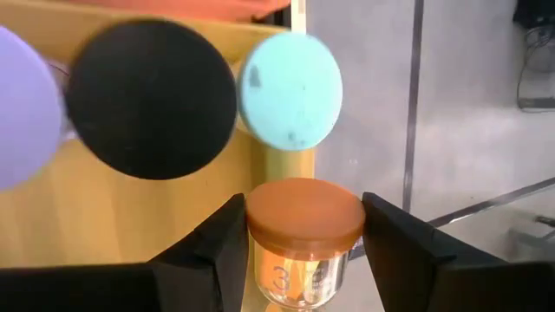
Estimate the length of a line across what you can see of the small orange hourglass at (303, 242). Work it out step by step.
Actual span: about 3.3 cm
Edge pixels: (254, 248), (357, 237)
Span in pixels = sqrt((357 - 254)^2 + (248 - 237)^2) = 104 px
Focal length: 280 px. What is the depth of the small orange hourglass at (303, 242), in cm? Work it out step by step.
Depth = focal length * actual span / span in pixels = 280 * 3.3 / 104 = 8.9 cm
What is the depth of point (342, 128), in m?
1.346
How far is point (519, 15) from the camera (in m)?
1.996
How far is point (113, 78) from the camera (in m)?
0.072
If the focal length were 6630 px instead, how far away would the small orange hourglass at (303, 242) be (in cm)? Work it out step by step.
Depth = focal length * actual span / span in pixels = 6630 * 3.3 / 104 = 210.4 cm
